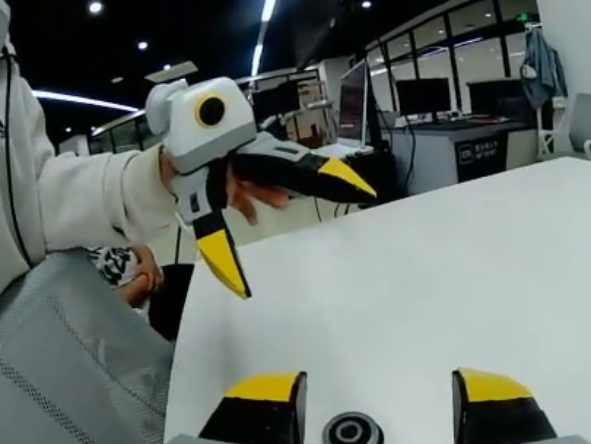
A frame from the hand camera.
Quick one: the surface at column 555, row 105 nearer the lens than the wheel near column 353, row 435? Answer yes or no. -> No
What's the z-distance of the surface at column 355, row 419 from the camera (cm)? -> 18.8 centimeters
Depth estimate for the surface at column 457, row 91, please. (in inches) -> 141.1 inches
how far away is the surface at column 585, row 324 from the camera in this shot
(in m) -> 0.188 meters
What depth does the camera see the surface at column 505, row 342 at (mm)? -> 221 millimeters
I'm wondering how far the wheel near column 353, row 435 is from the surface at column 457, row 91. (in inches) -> 176.8 inches
